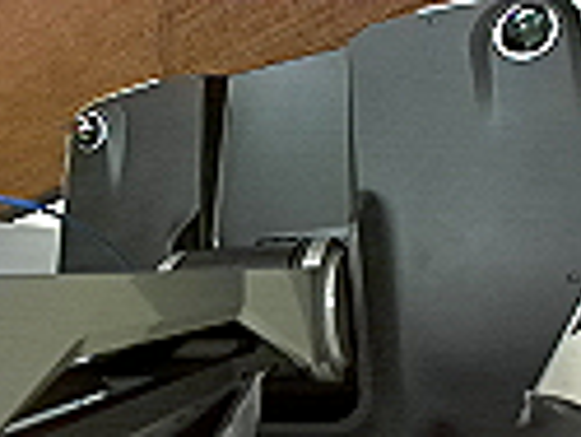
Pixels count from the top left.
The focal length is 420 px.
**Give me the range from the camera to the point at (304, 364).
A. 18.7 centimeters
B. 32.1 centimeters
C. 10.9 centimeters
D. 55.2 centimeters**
B

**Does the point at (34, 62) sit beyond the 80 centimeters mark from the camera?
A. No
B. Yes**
B

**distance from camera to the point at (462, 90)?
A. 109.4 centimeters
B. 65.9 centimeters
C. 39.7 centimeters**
C

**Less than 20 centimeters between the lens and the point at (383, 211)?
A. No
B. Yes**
A

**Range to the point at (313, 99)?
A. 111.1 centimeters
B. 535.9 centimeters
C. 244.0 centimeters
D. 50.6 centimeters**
D

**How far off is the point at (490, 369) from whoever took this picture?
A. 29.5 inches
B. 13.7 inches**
B

